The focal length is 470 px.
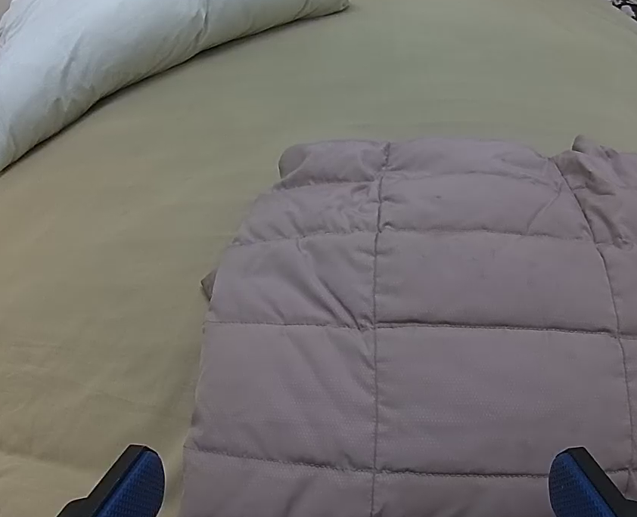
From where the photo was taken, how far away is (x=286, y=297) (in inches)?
9.63

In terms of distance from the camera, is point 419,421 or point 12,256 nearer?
point 419,421

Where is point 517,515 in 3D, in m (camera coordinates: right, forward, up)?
(0.077, 0.150, -0.099)

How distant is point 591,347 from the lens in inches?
7.66

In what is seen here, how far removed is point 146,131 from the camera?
504 mm

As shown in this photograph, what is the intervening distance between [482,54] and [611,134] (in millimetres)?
240

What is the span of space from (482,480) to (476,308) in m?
0.089

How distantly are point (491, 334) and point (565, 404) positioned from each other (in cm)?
5.0

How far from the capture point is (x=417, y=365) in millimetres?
202

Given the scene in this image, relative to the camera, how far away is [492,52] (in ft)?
1.947

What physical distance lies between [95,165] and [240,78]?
0.220 meters

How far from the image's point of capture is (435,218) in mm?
275

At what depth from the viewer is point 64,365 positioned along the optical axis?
0.277 m

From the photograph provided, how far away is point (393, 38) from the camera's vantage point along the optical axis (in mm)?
654

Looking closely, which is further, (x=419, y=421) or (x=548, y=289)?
(x=548, y=289)

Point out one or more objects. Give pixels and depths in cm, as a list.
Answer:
- long white pillow [142, 37]: 63.5 cm
- mauve quilted puffer jacket [491, 347]: 20.3 cm
- tan bed [29, 301]: 32.3 cm

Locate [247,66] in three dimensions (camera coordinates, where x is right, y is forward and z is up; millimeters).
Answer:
(-102, 612, 271)
